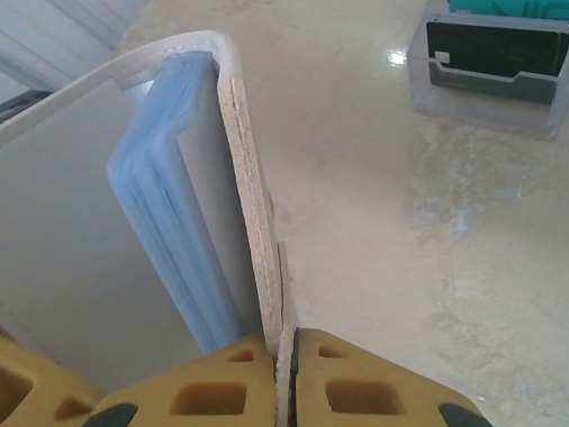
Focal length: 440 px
How far away does point (304,362) sit from the point where this was shot? Answer in metres. Round it. ~0.08 m
How far away does point (481,148) sit from the point where this was shot? Answer in metres. Round it. ~0.31 m
How far away does point (358,54) sit from the point where this was shot? Answer in metres. Round it. ~0.40 m
How far away does point (415,63) sit from the point where this was shot? Answer in metres. Round it. ~0.33 m
How far away does point (267,29) sit from the point where this was shot? Answer in metres. Round it. ~0.47 m
